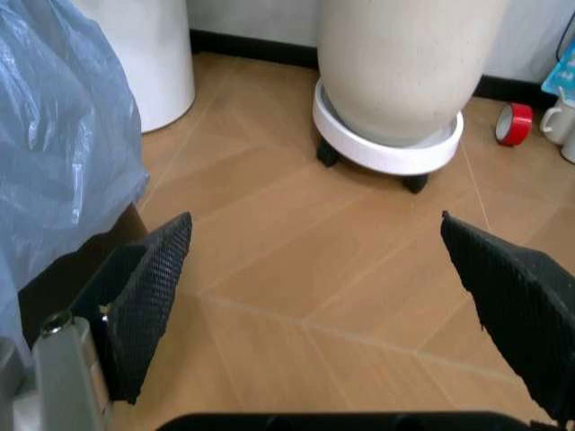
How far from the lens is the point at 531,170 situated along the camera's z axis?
811mm

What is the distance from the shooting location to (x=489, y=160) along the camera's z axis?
82.9cm

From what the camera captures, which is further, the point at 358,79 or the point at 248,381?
the point at 358,79

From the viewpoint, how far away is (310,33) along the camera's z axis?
3.490 ft

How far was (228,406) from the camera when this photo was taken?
448 millimetres

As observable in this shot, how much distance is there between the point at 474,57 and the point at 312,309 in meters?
0.482

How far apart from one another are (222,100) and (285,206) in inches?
16.90

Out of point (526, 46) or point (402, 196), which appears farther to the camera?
point (526, 46)

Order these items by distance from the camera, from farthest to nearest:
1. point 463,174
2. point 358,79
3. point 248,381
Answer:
1. point 463,174
2. point 358,79
3. point 248,381

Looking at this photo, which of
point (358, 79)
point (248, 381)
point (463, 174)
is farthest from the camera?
point (463, 174)

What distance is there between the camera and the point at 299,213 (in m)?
0.683

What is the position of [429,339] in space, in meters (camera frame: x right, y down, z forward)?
(0.256, 0.162, 0.518)

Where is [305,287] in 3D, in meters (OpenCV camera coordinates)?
(0.038, 0.101, 0.572)

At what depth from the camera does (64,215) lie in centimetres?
17.9

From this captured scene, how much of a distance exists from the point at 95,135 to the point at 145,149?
66.0 centimetres

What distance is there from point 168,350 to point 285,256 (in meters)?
0.256

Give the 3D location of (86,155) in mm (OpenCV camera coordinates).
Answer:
(-127, -30, 184)

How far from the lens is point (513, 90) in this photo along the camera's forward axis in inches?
39.96

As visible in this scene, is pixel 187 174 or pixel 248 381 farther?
pixel 187 174

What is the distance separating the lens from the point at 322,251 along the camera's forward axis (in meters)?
0.624

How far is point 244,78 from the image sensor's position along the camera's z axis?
1.044 meters

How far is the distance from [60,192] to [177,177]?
1.882ft

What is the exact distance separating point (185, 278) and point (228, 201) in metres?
0.180
